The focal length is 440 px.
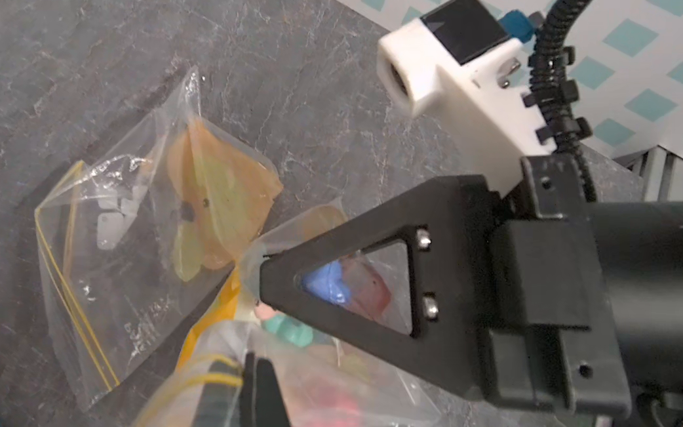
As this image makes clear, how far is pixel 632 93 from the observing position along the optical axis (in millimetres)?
517

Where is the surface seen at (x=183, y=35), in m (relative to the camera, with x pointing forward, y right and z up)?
(0.439, -0.171, 0.183)

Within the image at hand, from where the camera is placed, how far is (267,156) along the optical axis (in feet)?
1.368

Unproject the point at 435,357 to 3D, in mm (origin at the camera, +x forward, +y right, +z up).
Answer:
(166, 28, -43)

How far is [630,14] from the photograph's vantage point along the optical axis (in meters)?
0.461

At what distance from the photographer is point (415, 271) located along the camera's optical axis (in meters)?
0.172

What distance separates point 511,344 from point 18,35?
488mm

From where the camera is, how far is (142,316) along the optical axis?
12.91 inches

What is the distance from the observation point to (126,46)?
1.356 feet

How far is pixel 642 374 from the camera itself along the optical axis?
0.537ft

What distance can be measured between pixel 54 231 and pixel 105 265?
53mm

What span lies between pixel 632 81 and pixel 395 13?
0.247 metres

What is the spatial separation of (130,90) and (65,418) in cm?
26.9

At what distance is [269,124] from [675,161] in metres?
0.426

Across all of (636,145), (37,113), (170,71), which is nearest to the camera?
(37,113)

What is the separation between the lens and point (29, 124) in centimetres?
35.1

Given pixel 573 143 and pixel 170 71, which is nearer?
pixel 573 143

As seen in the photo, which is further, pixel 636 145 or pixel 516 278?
pixel 636 145

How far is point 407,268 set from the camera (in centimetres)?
18.5

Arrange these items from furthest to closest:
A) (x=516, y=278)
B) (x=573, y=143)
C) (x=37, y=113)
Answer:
(x=37, y=113), (x=573, y=143), (x=516, y=278)

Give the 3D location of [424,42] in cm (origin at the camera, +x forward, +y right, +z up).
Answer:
(19.3, 3.4, 6.9)

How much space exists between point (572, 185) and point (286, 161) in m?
0.291
